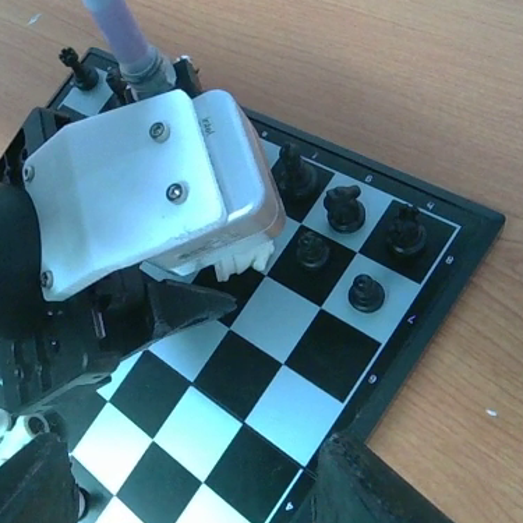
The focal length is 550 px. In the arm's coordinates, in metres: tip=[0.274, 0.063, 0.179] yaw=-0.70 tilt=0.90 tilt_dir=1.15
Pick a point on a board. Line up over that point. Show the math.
Board: pixel (194, 448)
Going straight down, the gripper lands at: (321, 489)
Offset right in the image ≈ -0.054 m
Offset up in the image ≈ 0.017 m
Image right, in the arm's axes = (cos(yaw), sin(yaw)) = (cos(-0.70), sin(-0.70)) = (0.765, -0.644)
Image up, in the arm's axes = (-sin(yaw), cos(yaw)) = (0.644, 0.765)
Move = offset right × image right + offset up × image up = -0.054 × (0.765, -0.644) + 0.017 × (0.644, 0.765) = (-0.030, 0.048) m
Goal = tip + move = (0.274, 0.063) + (-0.030, 0.048) = (0.244, 0.111) m
Length of the move = √((-0.030)² + 0.048²) = 0.057 m
Lined up before moving (within 0.02 m)? 0.057 ≥ 0.02, so no
